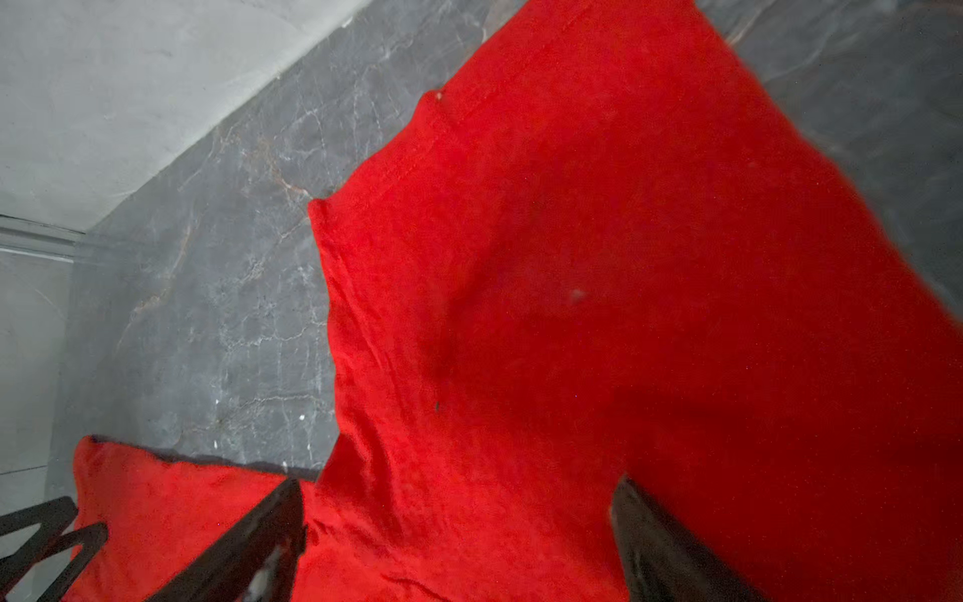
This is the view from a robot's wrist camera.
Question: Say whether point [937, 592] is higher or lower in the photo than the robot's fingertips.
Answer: lower

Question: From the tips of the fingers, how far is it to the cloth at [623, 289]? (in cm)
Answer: 7.3

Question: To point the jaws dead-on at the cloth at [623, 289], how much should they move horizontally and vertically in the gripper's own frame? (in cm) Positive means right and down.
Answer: [5.0, -4.5]

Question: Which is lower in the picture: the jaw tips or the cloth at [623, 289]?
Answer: the jaw tips

